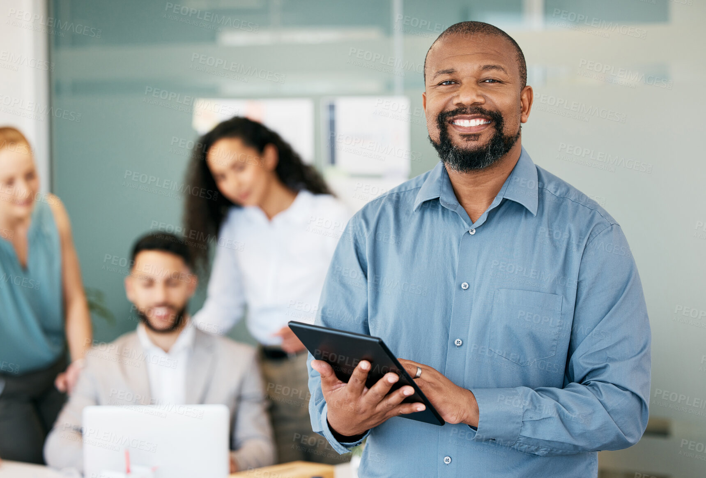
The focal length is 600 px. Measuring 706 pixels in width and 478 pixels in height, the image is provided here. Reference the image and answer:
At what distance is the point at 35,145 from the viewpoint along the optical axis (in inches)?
149

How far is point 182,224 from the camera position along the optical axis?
371cm

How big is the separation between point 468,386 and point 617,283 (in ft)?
1.39

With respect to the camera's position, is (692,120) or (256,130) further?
(256,130)

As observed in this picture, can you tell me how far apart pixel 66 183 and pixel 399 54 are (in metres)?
2.28

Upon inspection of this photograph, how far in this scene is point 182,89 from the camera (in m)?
3.71

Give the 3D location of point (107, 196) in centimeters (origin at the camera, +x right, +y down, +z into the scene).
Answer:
(-158, -27, 385)

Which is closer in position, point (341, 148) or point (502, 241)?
point (502, 241)

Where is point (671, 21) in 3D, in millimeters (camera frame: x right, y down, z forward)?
(1650, -1125, 3086)

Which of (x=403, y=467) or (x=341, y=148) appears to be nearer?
(x=403, y=467)

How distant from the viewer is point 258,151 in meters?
3.54

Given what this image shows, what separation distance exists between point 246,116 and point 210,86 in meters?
0.31

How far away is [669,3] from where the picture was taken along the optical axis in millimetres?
3084

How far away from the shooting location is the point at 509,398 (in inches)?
52.8

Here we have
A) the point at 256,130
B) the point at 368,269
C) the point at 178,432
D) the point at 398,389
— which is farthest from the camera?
the point at 256,130

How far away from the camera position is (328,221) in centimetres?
353

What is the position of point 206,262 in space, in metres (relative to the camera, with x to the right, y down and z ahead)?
(-0.90, 0.14, 3.66)

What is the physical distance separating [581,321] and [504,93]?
0.59 metres

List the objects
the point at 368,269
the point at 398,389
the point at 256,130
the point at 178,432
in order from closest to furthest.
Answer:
1. the point at 398,389
2. the point at 368,269
3. the point at 178,432
4. the point at 256,130

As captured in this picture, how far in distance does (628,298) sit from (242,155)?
8.58 ft

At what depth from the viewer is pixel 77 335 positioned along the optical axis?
12.4ft

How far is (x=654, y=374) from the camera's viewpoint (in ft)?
10.2

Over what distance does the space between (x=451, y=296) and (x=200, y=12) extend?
9.64 feet
